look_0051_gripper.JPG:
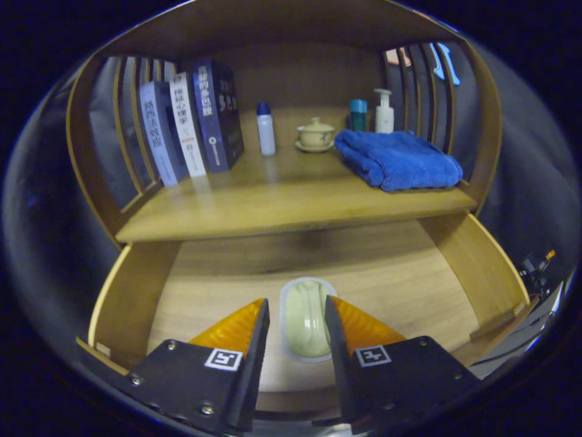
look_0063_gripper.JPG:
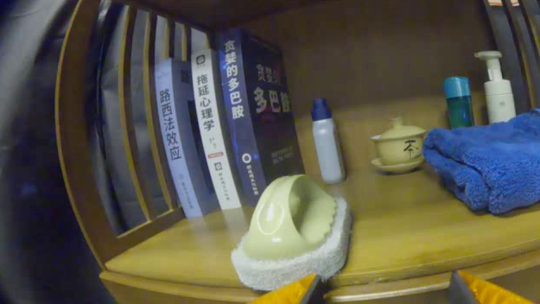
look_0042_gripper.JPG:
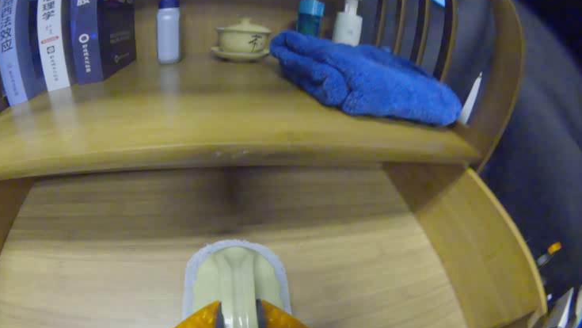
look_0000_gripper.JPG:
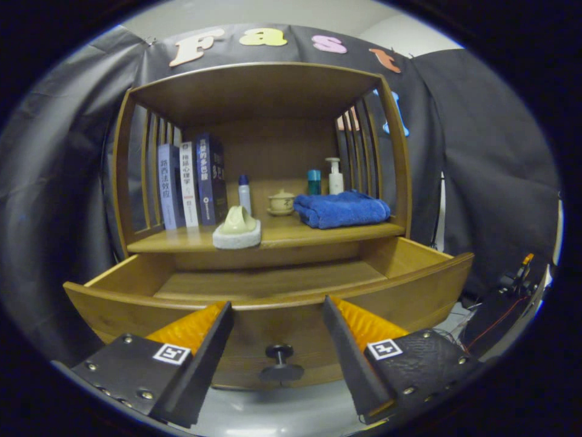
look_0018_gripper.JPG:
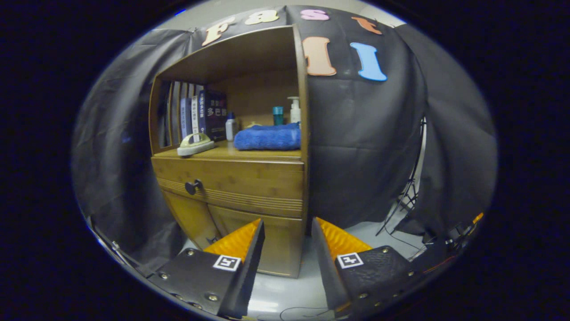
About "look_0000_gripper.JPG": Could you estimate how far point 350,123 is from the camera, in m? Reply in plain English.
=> 0.510m.
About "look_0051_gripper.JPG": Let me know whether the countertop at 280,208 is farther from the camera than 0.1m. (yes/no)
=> yes
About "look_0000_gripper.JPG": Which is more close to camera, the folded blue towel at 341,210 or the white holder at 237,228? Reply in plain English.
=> The white holder sits closer.
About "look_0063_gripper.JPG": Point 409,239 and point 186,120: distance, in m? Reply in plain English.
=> Around 0.340m.
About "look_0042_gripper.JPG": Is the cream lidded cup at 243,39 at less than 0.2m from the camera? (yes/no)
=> no
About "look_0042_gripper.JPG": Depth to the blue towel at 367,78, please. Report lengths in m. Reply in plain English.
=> The depth is 0.189m.
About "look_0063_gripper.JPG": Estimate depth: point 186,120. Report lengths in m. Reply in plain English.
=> Estimated at 0.398m.
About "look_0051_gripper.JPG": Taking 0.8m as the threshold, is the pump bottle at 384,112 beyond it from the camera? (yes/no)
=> no
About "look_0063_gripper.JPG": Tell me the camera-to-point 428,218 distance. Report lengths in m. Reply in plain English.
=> The camera is 0.189m from point 428,218.
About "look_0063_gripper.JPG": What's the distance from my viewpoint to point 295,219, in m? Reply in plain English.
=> The camera is 0.162m from point 295,219.
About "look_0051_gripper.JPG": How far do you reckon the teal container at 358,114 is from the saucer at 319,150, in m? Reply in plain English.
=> Best guess: 0.136m.
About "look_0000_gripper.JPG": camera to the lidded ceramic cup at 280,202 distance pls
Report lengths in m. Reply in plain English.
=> The camera is 0.542m from the lidded ceramic cup at 280,202.
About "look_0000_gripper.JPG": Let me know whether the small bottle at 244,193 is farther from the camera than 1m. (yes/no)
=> no
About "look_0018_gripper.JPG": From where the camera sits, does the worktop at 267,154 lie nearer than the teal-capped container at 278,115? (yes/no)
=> yes
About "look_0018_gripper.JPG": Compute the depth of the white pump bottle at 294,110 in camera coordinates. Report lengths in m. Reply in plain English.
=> Its depth is about 0.511m.
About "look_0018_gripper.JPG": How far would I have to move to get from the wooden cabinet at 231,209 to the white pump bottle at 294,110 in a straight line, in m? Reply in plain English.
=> Best guess: 0.443m.
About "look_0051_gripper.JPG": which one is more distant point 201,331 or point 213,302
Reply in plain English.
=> It would be point 213,302.
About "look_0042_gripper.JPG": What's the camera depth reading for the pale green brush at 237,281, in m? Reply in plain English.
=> The pale green brush at 237,281 sits about 0.127m away.
